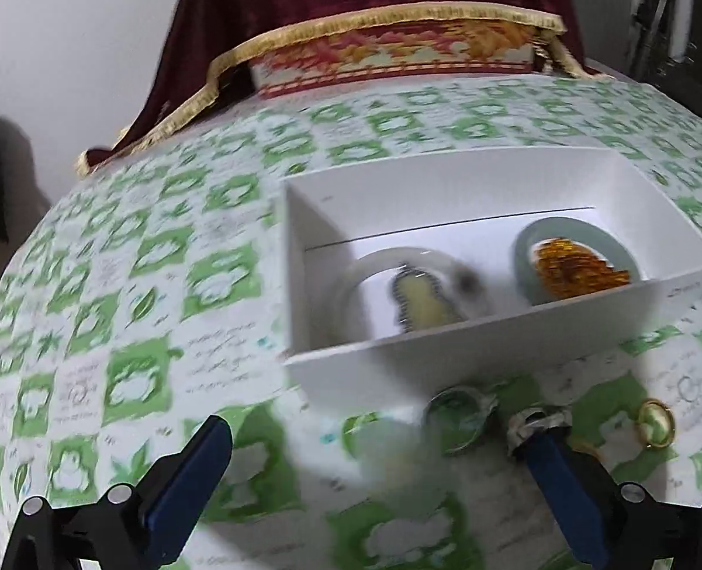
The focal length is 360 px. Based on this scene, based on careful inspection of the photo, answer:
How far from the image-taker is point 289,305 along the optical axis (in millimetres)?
106

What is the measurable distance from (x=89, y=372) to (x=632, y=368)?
10.33 inches

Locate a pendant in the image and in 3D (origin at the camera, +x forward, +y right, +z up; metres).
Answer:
(426, 300), at (0.147, 0.031, -0.006)

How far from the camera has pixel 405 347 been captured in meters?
0.093

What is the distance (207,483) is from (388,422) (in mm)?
65

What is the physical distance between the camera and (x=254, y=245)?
0.193m

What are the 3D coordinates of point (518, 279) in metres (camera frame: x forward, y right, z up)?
(0.153, 0.077, 0.004)

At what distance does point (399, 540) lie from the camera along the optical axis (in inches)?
3.53

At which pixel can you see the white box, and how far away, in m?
(493,329), 0.094 m

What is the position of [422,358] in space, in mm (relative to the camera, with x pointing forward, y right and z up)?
(99, 20, -21)

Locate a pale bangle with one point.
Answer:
[376, 271]

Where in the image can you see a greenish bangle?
(581, 236)

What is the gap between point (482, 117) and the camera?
28.1 cm

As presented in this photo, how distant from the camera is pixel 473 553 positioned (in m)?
0.083

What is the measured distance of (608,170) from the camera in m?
0.160

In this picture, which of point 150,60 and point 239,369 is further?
point 150,60

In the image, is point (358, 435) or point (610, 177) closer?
point (358, 435)

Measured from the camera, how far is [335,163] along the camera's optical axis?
0.818 feet

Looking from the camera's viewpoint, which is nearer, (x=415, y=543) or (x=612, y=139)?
(x=415, y=543)

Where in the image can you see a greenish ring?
[458, 417]

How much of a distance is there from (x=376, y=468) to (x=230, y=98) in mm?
526

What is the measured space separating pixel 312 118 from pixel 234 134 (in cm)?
8.1

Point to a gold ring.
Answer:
(654, 423)
